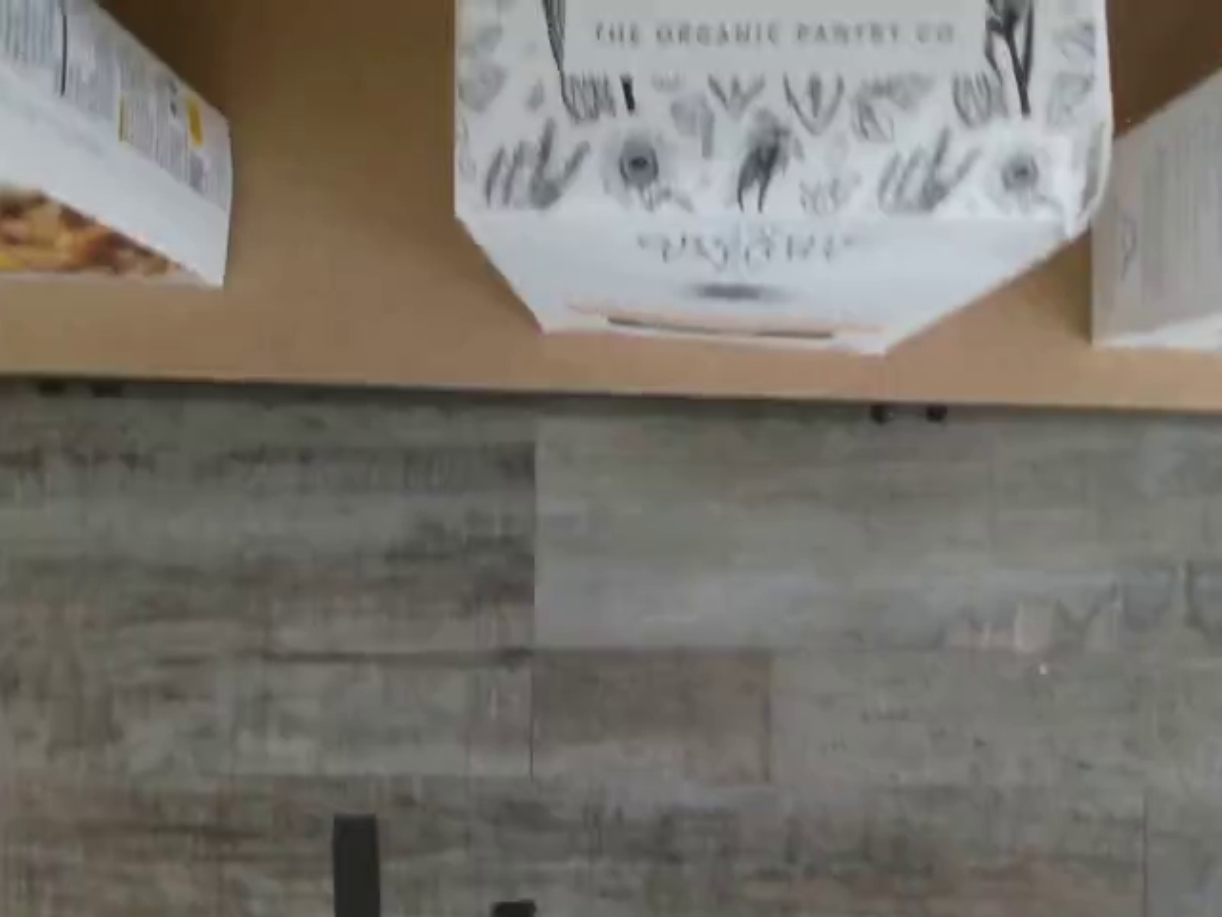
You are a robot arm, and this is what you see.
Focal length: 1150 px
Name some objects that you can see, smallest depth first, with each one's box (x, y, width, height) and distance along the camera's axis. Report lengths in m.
- white carton: [456, 0, 655, 353]; 0.215 m
- white food box: [0, 0, 233, 287]; 0.310 m
- white food box: [1092, 73, 130, 279]; 0.343 m

